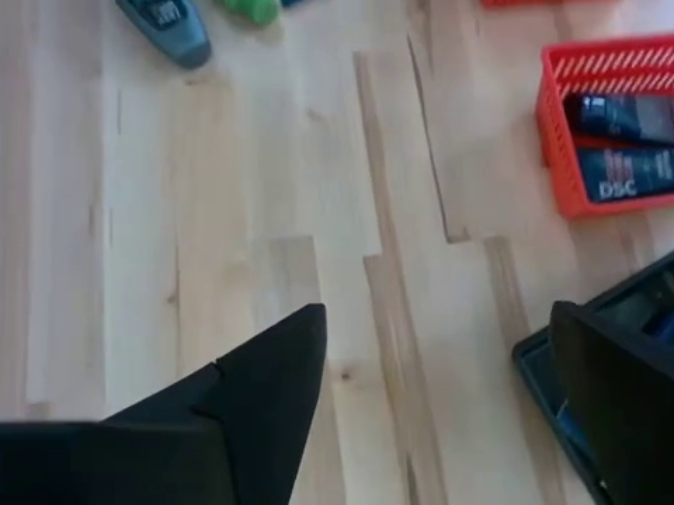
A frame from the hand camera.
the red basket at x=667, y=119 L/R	Right
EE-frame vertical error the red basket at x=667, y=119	1.1 in up
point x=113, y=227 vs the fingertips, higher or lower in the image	Higher
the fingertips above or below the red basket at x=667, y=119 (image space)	Below
